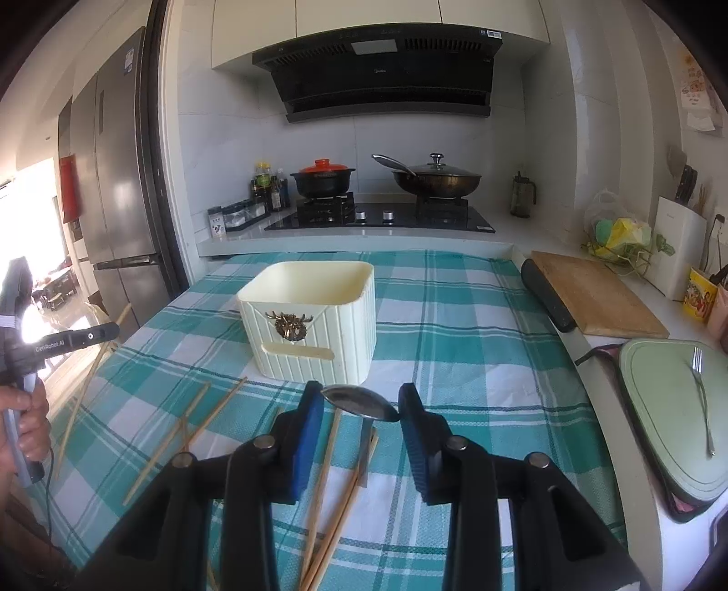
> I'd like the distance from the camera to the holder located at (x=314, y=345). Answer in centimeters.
32.0 centimeters
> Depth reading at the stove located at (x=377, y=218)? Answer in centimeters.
88.2 centimeters
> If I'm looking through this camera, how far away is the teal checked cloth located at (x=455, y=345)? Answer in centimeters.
40.7 centimeters
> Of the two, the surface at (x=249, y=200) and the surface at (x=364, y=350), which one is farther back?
the surface at (x=249, y=200)
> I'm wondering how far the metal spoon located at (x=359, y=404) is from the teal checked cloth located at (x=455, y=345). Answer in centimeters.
30.7 centimeters
